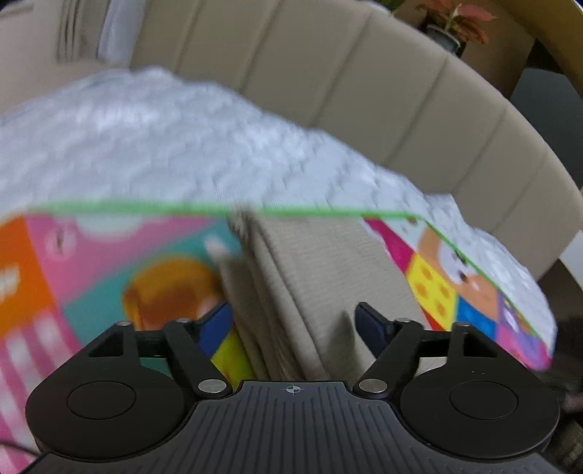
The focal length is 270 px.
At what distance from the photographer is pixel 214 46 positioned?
480 mm

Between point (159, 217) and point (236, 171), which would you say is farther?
point (236, 171)

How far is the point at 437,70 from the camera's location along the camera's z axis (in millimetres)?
426

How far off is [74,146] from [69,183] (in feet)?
0.269

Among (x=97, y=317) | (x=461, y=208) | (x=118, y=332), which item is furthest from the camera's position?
(x=461, y=208)

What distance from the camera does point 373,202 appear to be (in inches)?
17.16

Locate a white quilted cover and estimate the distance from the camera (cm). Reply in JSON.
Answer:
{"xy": [164, 145], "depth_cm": 32.2}

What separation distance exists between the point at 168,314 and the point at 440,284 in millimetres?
345

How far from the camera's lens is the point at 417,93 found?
46.6 centimetres

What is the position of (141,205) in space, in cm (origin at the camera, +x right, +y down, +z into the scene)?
(-14.3, -3.5, 23.1)

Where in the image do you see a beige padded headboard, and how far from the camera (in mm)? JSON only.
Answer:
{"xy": [364, 84], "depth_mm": 481}

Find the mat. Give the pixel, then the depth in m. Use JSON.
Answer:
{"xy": [91, 263], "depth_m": 0.170}

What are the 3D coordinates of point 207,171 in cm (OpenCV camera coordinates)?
(-10.4, -8.6, 31.9)

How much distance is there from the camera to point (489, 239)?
585 mm

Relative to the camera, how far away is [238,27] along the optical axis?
449 millimetres

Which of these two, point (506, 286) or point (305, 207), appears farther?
point (506, 286)

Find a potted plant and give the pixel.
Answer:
(455, 26)

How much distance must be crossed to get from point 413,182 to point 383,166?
8.1 cm

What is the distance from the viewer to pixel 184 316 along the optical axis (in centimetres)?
18.3

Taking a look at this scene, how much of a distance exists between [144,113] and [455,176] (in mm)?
645

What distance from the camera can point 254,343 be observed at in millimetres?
185
